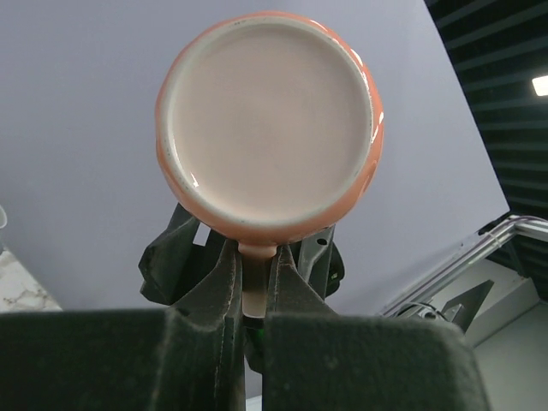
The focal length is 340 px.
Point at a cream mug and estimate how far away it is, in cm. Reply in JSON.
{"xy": [271, 124], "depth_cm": 11.2}
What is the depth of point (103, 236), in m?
0.674
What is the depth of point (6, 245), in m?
0.638
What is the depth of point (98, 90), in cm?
62.6
